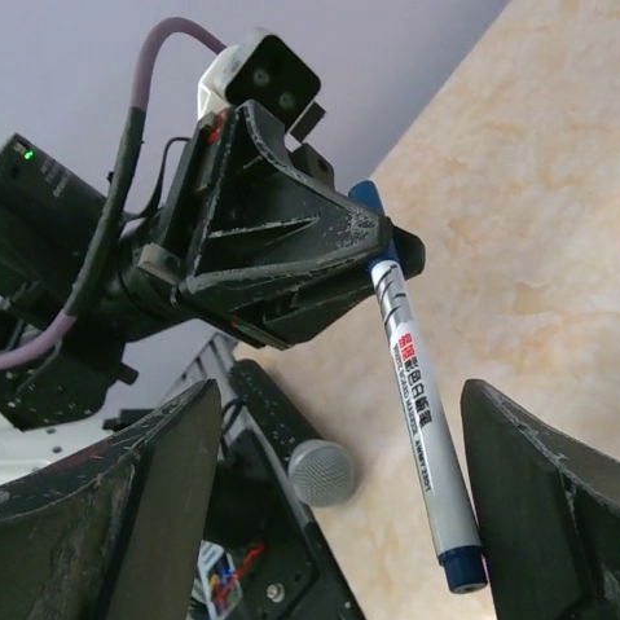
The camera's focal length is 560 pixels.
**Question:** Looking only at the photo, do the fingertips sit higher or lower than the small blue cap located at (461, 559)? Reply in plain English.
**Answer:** The fingertips are higher in the photo.

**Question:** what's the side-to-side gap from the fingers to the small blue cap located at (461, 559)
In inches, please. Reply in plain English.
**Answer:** The TCP must translate sideways to align with the small blue cap located at (461, 559), by 1.0 in to the right.

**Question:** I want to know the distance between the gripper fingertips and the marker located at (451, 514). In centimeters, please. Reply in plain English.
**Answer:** Measured at the fingertips, my distance to the marker located at (451, 514) is 4.3 cm.

